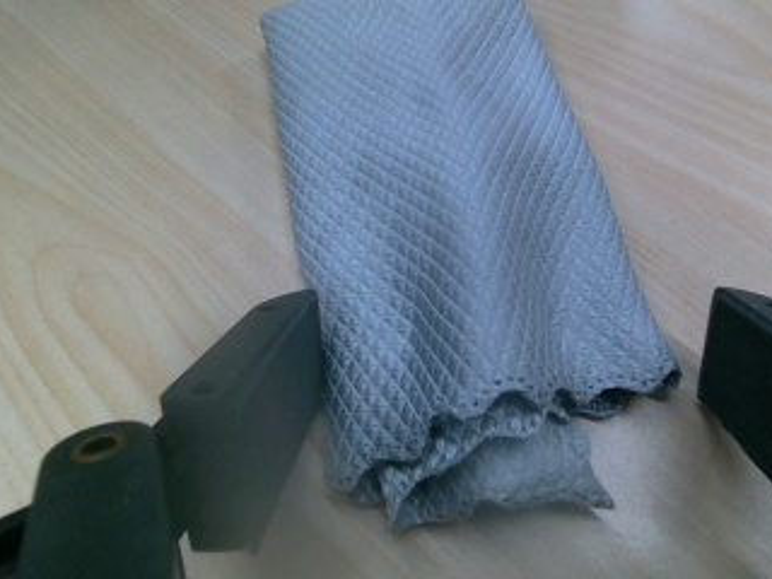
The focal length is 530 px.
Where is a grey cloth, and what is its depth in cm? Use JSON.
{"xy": [461, 242], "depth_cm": 9.6}
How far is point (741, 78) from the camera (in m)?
0.147
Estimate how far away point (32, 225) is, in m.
0.126
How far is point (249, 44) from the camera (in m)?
0.158
